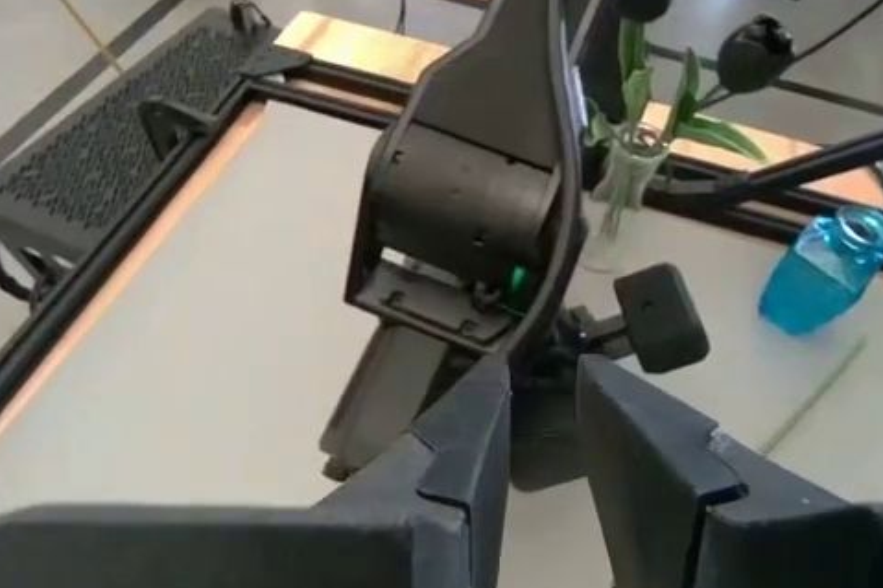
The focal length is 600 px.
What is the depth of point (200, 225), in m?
0.54
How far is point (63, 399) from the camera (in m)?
0.44
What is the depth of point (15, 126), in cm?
170.6
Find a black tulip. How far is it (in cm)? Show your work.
Position in the image: (756, 56)
Edges: (730, 34), (776, 80)
Size in the image = √((776 − 730)² + (80 − 34)²) = 65 px
Actual size ≈ 3.2 cm
Depth = focal length × actual size ÷ size in the image = 600 × 3.2 ÷ 65 = 29.5 cm
